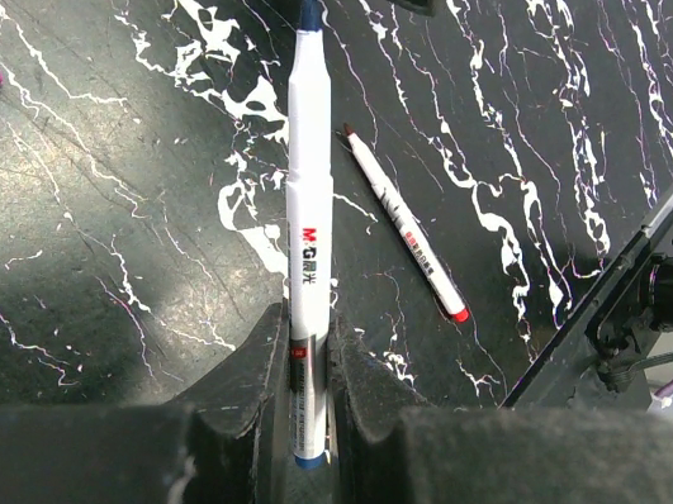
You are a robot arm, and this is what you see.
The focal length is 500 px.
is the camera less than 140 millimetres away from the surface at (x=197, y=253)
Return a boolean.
false

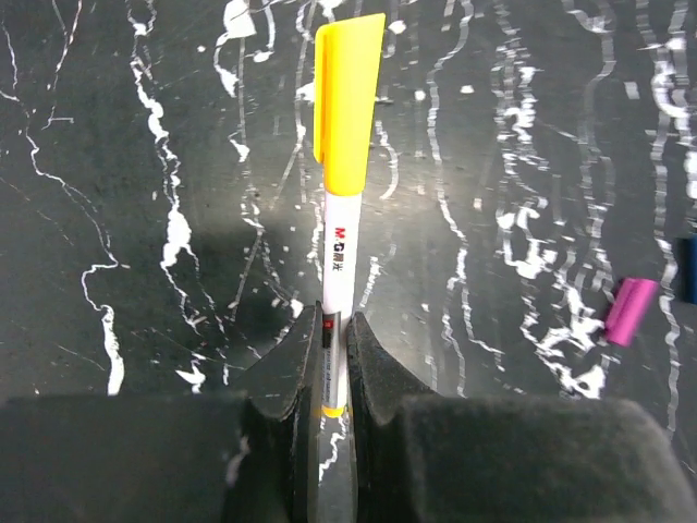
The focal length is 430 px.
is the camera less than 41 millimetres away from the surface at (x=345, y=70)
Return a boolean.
false

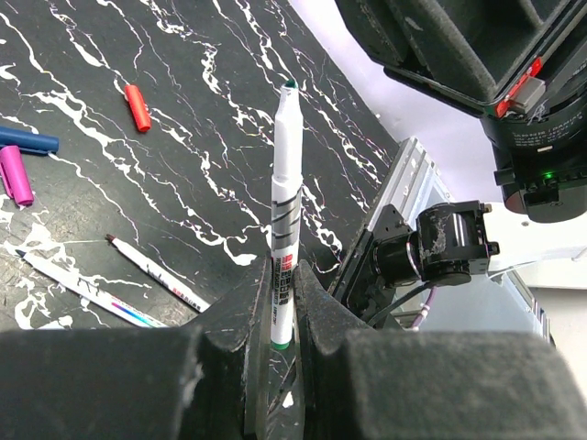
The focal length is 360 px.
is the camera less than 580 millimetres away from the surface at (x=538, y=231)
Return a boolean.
true

